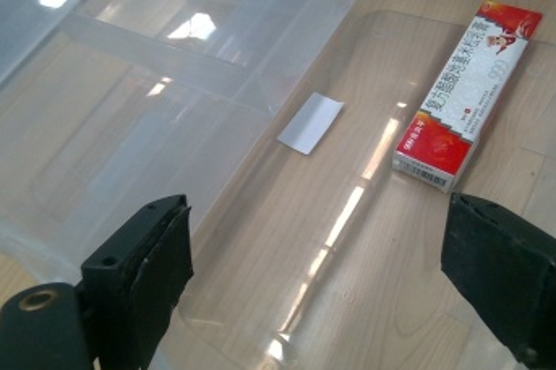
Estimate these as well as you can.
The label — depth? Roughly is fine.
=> 28cm, roughly.
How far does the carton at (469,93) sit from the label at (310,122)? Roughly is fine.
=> 11cm
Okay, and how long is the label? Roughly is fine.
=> Around 5cm long.
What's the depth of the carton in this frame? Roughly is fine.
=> Roughly 23cm from the viewpoint.
